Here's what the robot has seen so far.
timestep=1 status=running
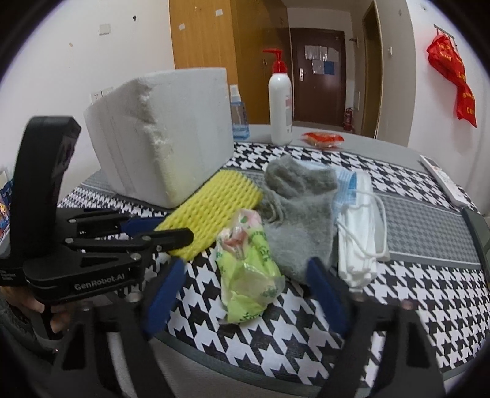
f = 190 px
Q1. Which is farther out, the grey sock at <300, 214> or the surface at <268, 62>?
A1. Between the grey sock at <300, 214> and the surface at <268, 62>, the greater distance from the camera belongs to the surface at <268, 62>.

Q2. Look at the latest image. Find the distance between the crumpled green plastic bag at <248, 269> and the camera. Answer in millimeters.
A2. The crumpled green plastic bag at <248, 269> has a depth from the camera of 104 mm.

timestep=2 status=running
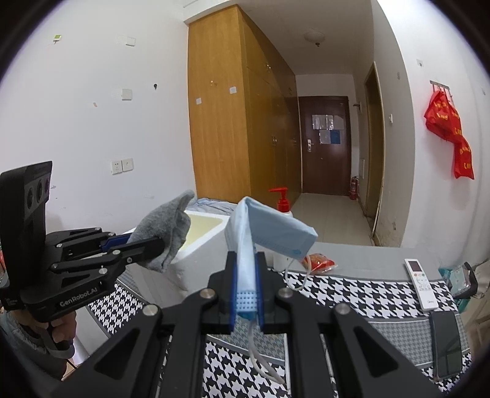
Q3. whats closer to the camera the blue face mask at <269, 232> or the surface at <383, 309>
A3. Of the blue face mask at <269, 232> and the surface at <383, 309>, the camera is closer to the blue face mask at <269, 232>.

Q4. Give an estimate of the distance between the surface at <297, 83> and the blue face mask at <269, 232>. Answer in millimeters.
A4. Going straight from the surface at <297, 83> to the blue face mask at <269, 232> covers 4119 mm.

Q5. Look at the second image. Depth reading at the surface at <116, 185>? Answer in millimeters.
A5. The surface at <116, 185> appears at a camera distance of 1044 mm.

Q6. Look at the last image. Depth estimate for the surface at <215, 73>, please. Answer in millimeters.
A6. The depth at the surface at <215, 73> is 1326 mm.

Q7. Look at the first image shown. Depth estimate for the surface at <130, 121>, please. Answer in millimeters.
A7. From the lens, the surface at <130, 121> is about 155 mm away.

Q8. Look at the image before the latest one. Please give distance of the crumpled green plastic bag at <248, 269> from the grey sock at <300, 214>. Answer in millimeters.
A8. The direct distance between the crumpled green plastic bag at <248, 269> and the grey sock at <300, 214> works out to 78 mm.

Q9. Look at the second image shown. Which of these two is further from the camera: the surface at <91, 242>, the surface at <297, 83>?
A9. Of the surface at <91, 242> and the surface at <297, 83>, the more remote from the camera is the surface at <297, 83>.

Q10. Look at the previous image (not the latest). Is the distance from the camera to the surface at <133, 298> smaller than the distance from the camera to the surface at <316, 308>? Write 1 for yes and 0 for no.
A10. 1

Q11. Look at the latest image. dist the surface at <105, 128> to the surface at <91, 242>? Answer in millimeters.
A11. As the crow flies, the surface at <105, 128> to the surface at <91, 242> is 1205 mm.

